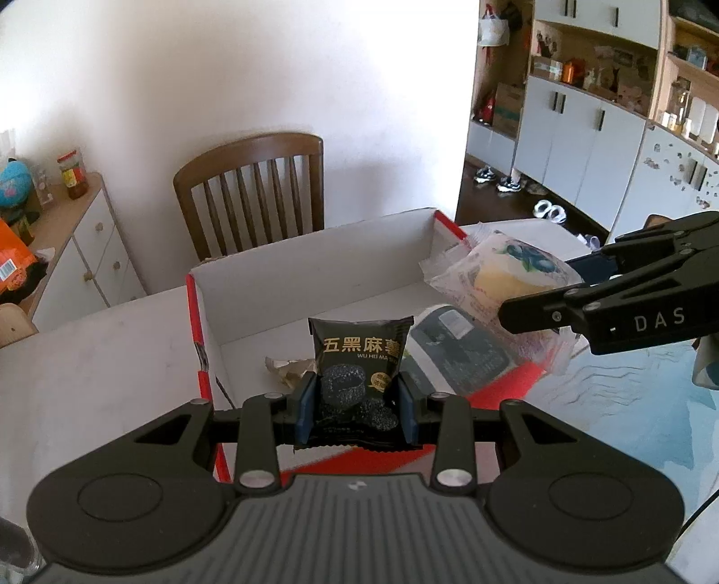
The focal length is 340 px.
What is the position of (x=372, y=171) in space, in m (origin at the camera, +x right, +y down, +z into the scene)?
(0.058, -0.452, 1.132)

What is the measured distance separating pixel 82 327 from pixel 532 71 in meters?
2.754

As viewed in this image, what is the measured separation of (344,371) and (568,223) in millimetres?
2492

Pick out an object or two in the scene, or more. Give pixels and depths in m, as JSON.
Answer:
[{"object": "blueberry packet", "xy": [507, 270], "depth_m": 0.163}, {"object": "dark packet", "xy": [462, 346], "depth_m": 0.300}, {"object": "open red-and-white cardboard box", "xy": [315, 252], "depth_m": 0.340}, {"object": "crumpled foil wrapper", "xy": [288, 369], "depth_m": 0.308}, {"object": "black snack packet", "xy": [357, 355], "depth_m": 0.142}]

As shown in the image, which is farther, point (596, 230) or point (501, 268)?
point (596, 230)

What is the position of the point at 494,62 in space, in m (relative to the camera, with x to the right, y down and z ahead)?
(1.205, -2.057, 2.197)

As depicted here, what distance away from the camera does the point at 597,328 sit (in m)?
0.106

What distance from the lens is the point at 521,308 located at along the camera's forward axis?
0.480 ft

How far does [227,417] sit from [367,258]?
0.299 m

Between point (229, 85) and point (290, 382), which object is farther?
point (229, 85)

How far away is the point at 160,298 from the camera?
42.0cm

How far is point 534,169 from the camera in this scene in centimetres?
216.5

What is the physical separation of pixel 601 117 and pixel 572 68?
0.548 meters

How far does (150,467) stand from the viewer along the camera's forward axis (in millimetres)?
56

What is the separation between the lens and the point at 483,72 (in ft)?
7.432

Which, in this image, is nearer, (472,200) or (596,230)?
(596,230)

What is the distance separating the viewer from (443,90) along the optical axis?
99.5 centimetres

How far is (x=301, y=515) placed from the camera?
0.050m
